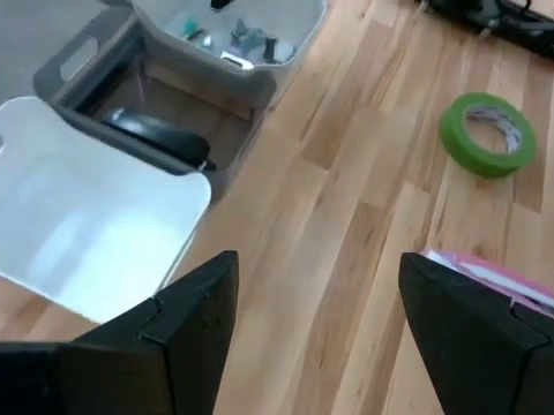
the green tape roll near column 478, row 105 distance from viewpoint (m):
0.50
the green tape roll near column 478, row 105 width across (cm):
12
